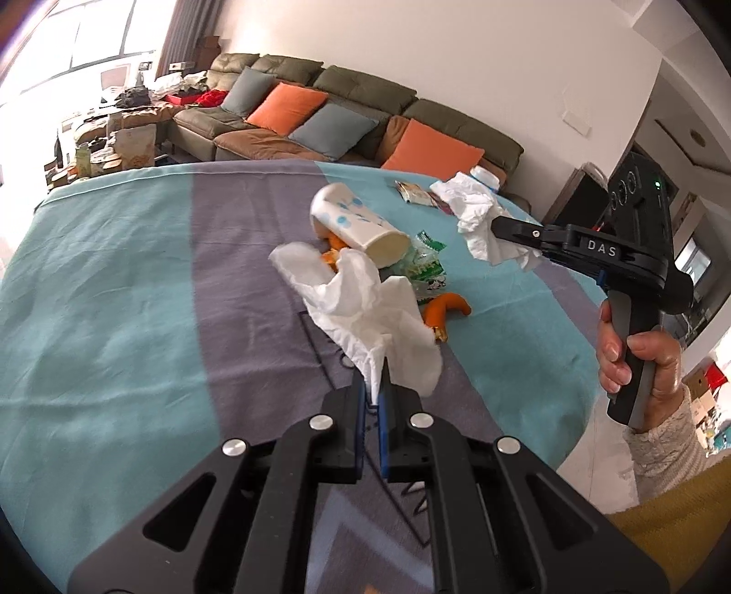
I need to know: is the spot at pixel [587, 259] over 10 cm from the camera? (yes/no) yes
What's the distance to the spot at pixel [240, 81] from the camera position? 147.1 cm
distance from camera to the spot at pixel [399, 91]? 132.9 cm
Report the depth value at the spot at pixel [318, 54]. 148.6 cm
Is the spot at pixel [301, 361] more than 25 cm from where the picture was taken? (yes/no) no
